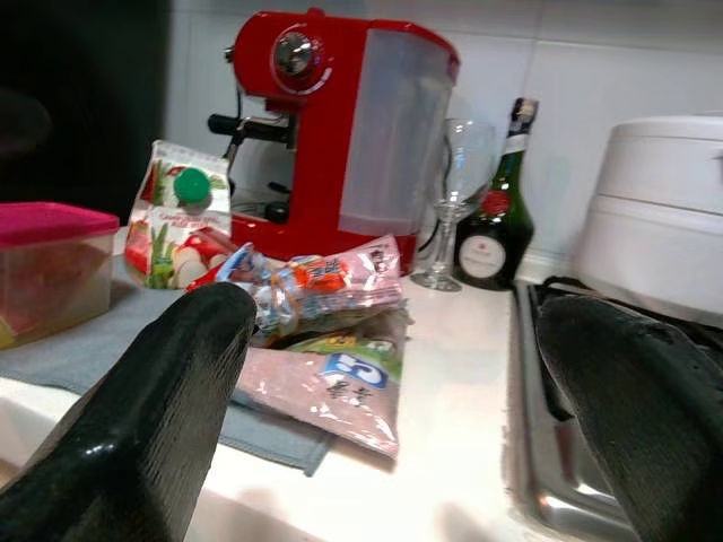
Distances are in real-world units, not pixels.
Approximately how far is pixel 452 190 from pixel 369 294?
348 mm

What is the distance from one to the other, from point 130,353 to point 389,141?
0.458 metres

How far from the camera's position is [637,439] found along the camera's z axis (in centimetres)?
7.2

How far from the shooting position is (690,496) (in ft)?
0.206

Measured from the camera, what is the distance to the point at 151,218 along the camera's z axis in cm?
37.4

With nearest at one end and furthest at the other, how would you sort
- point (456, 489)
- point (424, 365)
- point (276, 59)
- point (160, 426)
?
point (160, 426) < point (456, 489) < point (424, 365) < point (276, 59)

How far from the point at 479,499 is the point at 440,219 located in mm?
404

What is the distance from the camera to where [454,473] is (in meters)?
0.220

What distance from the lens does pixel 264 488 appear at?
0.620 feet

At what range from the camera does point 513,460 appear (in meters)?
0.233

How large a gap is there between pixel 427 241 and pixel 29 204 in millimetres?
427

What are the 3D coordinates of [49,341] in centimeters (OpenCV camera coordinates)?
(-18.1, 4.3, 26.4)

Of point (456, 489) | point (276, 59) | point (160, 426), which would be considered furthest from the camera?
point (276, 59)

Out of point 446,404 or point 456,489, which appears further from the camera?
point 446,404

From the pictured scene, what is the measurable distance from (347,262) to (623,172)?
0.331m

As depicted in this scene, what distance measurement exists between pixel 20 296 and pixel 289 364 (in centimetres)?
15.5

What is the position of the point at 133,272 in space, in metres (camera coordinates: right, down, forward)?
(-0.188, 0.005, 0.375)

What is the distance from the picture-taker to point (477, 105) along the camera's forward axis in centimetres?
65.4

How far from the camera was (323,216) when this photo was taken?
0.523 m

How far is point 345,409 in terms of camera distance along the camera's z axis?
21.3cm

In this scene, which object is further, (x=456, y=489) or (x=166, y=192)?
(x=166, y=192)

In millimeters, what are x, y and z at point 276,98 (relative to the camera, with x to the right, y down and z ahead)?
(-99, -193, 526)

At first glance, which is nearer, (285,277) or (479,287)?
(285,277)
